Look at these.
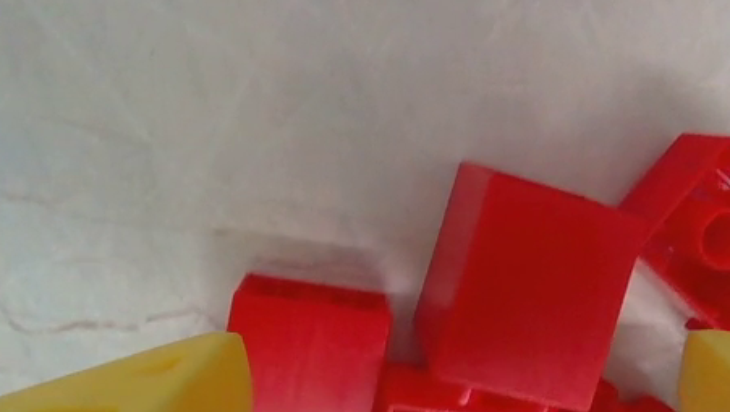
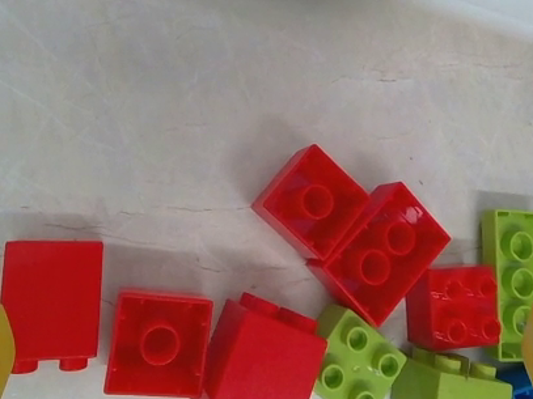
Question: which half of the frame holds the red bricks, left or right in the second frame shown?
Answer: left

